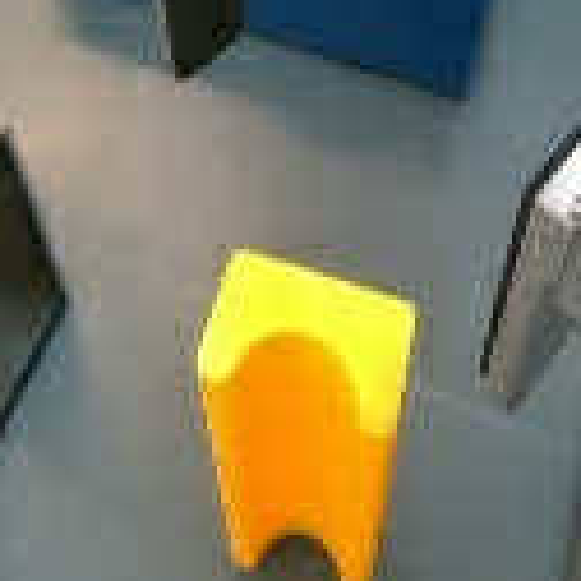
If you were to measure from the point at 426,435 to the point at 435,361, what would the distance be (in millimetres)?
25

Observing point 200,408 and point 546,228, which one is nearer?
point 546,228

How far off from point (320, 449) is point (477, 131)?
0.177m

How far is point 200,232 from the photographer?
31.5 cm

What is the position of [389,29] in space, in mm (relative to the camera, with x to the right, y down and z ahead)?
(46, -91, 337)

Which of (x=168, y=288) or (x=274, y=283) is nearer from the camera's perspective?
(x=274, y=283)

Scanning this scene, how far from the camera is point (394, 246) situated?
0.309 m

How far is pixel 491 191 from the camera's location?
32.1cm

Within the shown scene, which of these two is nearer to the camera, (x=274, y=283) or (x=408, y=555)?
(x=274, y=283)

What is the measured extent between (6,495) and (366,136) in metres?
0.192

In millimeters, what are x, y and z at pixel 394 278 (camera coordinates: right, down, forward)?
(44, -3, 301)

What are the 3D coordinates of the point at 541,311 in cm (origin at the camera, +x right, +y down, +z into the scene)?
(4.3, 0.3, 12.1)

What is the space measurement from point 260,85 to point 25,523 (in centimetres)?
18.6

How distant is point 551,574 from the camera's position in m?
0.244

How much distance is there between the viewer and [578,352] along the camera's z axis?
0.283m

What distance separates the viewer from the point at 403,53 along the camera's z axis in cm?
34.2

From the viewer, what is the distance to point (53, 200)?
1.065ft

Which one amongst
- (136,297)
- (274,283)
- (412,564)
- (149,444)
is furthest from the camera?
(136,297)

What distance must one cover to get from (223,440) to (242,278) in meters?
0.033

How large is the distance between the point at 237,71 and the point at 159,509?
17.4 cm

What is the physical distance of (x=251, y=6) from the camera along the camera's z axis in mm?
360

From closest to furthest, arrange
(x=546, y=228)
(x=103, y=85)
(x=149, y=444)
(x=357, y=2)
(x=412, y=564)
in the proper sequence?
(x=546, y=228) → (x=412, y=564) → (x=149, y=444) → (x=357, y=2) → (x=103, y=85)

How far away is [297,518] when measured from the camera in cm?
24.2
